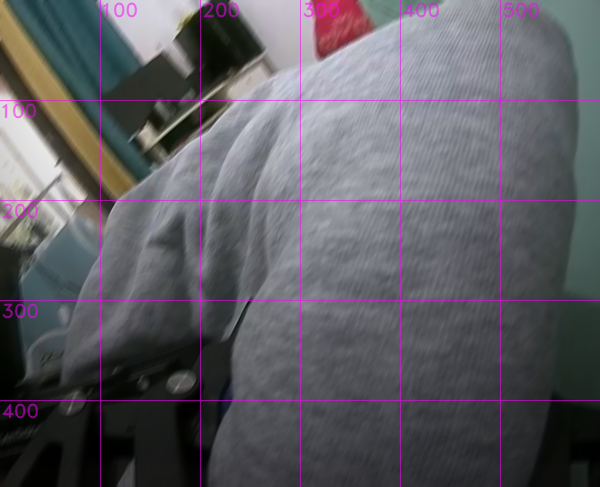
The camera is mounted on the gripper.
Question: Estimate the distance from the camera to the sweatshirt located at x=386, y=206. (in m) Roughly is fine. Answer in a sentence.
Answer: From the viewpoint of this photo, the sweatshirt located at x=386, y=206 is 0.07 m away.

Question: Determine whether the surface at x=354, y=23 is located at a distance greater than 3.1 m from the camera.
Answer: no

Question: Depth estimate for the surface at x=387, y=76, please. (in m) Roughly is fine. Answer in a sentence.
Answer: The surface at x=387, y=76 lies at roughly 0.09 m from the camera.

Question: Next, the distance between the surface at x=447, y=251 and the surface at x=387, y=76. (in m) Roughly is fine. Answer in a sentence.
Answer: distance from the surface at x=447, y=251 to the surface at x=387, y=76 is roughly 0.05 m

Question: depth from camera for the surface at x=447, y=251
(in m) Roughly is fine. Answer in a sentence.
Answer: The camera's distance to the surface at x=447, y=251 comes out to 0.06 m.

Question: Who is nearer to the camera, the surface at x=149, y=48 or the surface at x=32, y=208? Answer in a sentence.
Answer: The surface at x=149, y=48 and the surface at x=32, y=208 differ in depth, and the closer of them is the surface at x=149, y=48.

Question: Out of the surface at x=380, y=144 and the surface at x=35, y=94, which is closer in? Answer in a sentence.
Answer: Looking at the surface at x=380, y=144 and the surface at x=35, y=94, the camera sits closer to the surface at x=380, y=144.

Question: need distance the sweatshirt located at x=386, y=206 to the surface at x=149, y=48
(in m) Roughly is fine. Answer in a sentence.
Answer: The distance separating the sweatshirt located at x=386, y=206 and the surface at x=149, y=48 is roughly 2.59 m.

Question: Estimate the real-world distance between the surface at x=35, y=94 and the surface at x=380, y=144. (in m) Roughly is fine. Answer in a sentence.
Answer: The distance of the surface at x=35, y=94 from the surface at x=380, y=144 is about 2.06 m.

